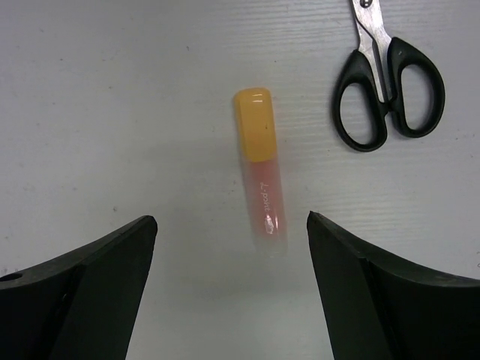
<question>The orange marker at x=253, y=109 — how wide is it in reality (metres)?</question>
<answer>0.024 m</answer>
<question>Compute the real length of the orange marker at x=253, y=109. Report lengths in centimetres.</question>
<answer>12.2 cm</answer>
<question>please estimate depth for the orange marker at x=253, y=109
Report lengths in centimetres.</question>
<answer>18.2 cm</answer>
